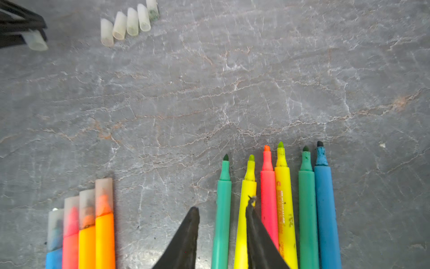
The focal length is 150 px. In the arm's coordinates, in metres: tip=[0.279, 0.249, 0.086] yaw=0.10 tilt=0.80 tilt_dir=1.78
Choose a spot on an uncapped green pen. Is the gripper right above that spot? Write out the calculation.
Uncapped green pen: pixel (222, 223)
Spot straight below the gripper: (226, 204)
Offset right in the image ≈ -0.004 m
Offset up in the image ≈ -0.016 m
Image right, in the arm's axes = (cos(yaw), sin(yaw)) = (cos(0.10), sin(0.10)) = (0.995, 0.100)
Image up, in the arm's axes = (-sin(yaw), cos(yaw)) = (-0.100, 0.995)
Move = offset right · image right + offset up · image up = -0.004 · (0.995, 0.100) + (-0.016) · (-0.100, 0.995) = (-0.002, -0.016) m
Target = tip + move = (0.279, 0.249) + (-0.002, -0.016) = (0.277, 0.233) m
Distance to move = √((-0.002)² + (-0.016)²) = 0.016 m
Lined up (within 0.02 m)? 0.016 < 0.02, so yes
